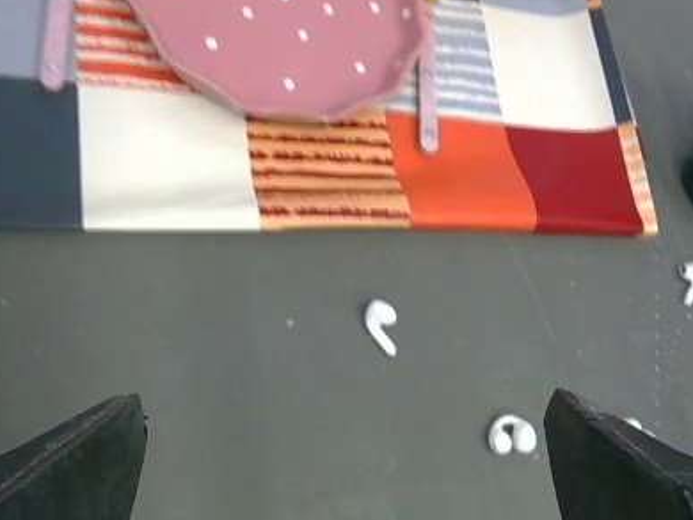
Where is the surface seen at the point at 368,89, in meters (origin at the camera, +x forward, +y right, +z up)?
(0.445, 0.014, 0.106)

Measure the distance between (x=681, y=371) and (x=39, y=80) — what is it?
443mm

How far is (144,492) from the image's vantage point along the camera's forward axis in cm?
32.4

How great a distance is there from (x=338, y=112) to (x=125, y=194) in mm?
131

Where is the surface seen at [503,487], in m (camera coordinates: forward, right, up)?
(0.394, 0.091, -0.132)

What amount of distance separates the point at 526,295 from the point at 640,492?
0.359m

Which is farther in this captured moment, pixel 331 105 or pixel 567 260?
pixel 567 260

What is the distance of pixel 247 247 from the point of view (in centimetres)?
38.9

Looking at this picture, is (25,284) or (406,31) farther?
(406,31)

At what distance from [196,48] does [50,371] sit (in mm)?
201

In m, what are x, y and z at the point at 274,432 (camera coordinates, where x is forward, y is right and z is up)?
(0.357, -0.038, -0.090)

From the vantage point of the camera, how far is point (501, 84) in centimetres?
50.2

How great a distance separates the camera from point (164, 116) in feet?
1.304

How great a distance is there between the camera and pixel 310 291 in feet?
1.291

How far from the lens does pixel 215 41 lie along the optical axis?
0.418 metres

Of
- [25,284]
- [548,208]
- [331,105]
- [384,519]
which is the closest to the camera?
[25,284]

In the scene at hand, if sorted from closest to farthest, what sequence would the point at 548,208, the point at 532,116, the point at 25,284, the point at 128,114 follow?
the point at 25,284, the point at 128,114, the point at 548,208, the point at 532,116

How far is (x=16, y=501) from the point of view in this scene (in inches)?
3.62

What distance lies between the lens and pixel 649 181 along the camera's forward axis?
530mm

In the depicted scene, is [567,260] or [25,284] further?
[567,260]

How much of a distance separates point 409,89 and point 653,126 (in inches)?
8.48

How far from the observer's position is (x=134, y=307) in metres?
0.354

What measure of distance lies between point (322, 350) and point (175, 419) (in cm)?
8.9
